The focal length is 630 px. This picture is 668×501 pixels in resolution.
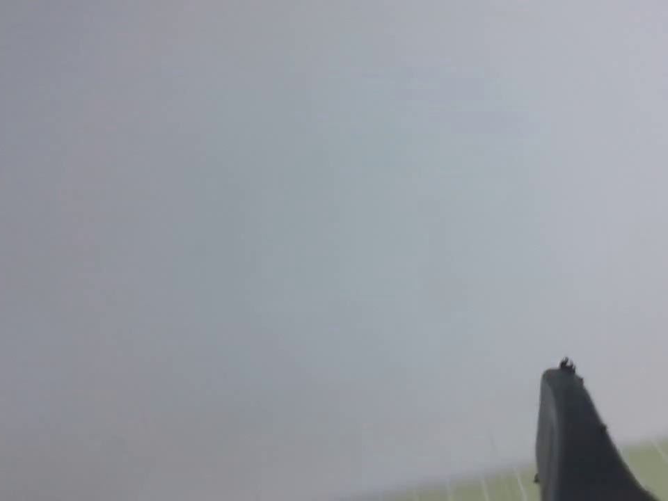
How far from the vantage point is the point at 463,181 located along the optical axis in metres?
0.45

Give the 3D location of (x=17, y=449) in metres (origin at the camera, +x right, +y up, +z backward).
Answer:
(-0.254, -0.161, -0.532)

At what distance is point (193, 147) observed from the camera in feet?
1.48

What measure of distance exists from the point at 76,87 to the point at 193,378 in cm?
22.9

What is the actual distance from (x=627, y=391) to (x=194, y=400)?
35.1 centimetres

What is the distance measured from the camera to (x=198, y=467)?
53.2 cm

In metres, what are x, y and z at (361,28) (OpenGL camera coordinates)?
(0.019, 0.147, -0.422)

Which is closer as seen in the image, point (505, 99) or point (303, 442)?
point (505, 99)

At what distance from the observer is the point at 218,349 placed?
19.61 inches

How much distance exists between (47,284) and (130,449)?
15.0 cm

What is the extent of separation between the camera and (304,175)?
45.4cm

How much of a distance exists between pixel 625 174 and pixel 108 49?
370 millimetres

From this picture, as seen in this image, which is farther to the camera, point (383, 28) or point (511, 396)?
point (511, 396)

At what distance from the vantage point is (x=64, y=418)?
0.52 m

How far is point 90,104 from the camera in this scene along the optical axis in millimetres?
447

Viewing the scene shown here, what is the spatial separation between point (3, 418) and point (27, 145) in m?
0.22

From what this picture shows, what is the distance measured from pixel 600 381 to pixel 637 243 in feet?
0.39

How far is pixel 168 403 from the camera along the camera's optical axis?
51.4 centimetres

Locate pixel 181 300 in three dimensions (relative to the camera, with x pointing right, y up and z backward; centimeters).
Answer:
(-11.4, -3.8, -48.7)

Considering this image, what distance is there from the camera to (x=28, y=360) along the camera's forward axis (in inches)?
19.99
